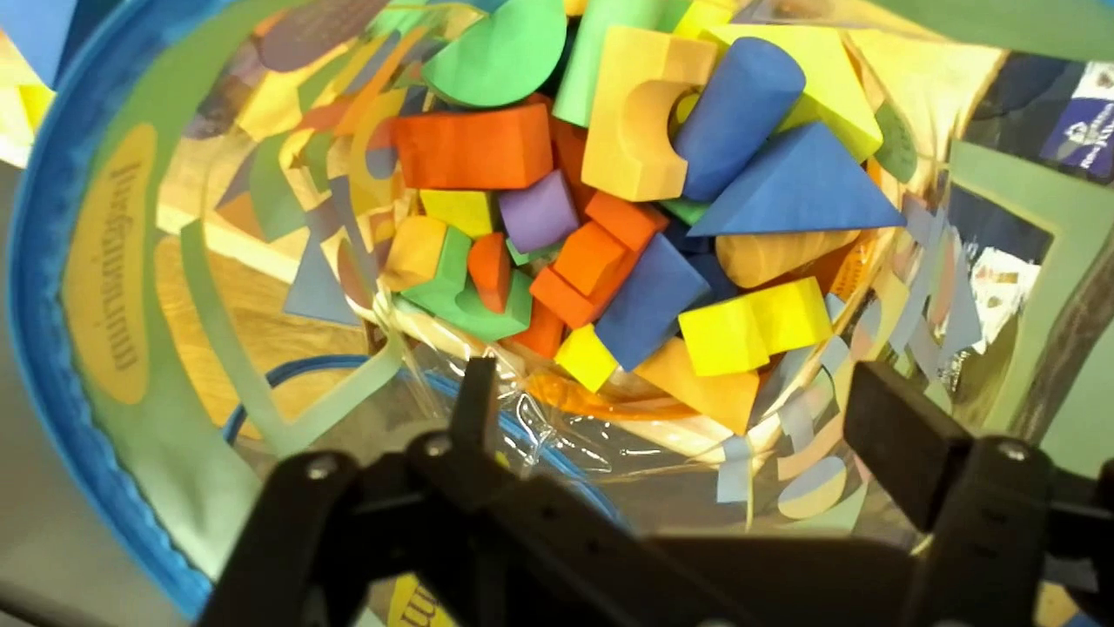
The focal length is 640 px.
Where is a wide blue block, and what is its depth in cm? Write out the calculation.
Location: (663, 288)
Endpoints: (623, 286), (677, 329)
Apparent span = √((677 - 623)² + (329 - 286)²) = 69 px
Real span ≈ 4.0 cm
Depth = focal length × real span / apparent span = 640 × 4.0 / 69 = 37.1 cm
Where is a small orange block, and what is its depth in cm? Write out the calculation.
Location: (489, 258)
Endpoints: (489, 234), (489, 309)
Apparent span = 309 - 234 = 75 px
Real span ≈ 4.6 cm
Depth = focal length × real span / apparent span = 640 × 4.6 / 75 = 39.3 cm
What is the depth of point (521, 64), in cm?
31.6
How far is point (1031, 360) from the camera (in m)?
0.181
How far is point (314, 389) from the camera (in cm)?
28.2
